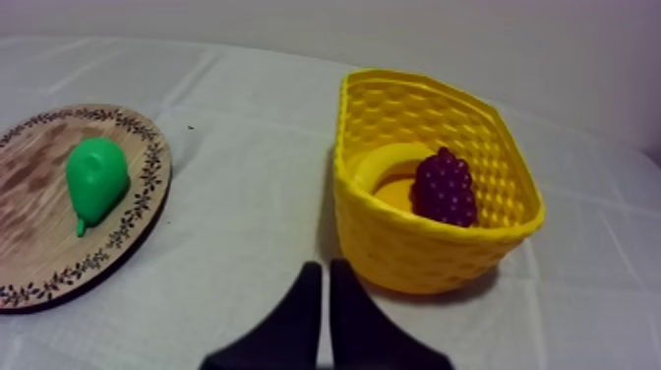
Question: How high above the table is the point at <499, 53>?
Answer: 8.5 cm.

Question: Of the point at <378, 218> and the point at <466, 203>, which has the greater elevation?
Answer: The point at <378, 218>.

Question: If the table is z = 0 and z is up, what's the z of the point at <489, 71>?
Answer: 4.8 cm.

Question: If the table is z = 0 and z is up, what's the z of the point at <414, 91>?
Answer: 8.5 cm.

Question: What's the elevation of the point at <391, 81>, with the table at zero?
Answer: 9.4 cm.

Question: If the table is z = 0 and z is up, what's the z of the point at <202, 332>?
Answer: 0.0 cm.

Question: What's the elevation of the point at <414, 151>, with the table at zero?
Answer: 3.4 cm.

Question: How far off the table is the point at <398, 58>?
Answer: 2.9 cm.

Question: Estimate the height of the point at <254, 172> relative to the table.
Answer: 0.0 cm.

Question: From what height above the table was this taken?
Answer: 27.2 cm.

